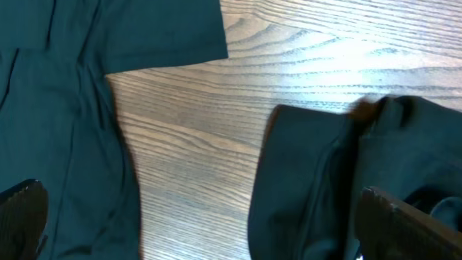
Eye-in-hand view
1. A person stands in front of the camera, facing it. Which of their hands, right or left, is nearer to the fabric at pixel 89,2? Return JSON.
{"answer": "right"}
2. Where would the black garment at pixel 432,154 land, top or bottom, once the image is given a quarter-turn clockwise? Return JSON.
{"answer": "bottom"}
